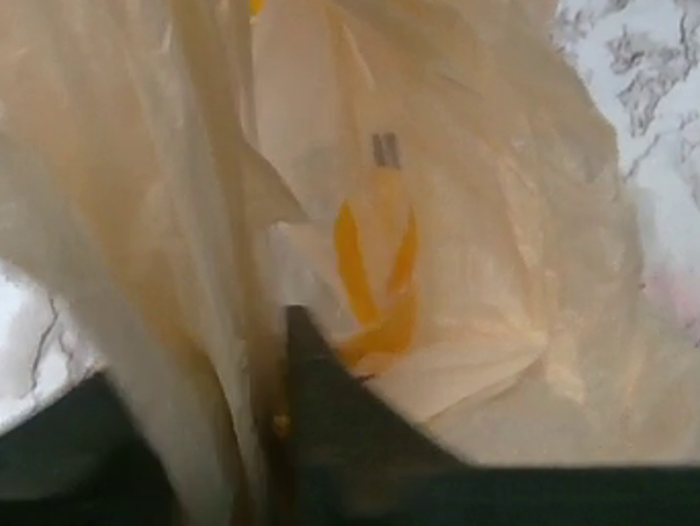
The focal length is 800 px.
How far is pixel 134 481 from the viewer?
0.074 m

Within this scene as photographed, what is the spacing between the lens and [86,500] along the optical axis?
0.062 m

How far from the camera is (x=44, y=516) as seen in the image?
4.9cm

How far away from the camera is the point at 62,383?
1.088ft

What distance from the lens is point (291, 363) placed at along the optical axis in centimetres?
11.0

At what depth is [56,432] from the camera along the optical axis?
0.083 meters

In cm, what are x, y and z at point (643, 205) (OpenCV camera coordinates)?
(12.8, -2.6, 36.4)

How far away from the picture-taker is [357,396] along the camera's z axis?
0.325ft

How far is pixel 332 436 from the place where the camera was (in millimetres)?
85

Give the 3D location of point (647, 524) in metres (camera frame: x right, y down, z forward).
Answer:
(0.012, 0.010, 0.033)

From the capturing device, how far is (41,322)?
348 mm

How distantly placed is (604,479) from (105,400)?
0.235ft

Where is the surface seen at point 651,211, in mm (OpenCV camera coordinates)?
(131, -23, 362)
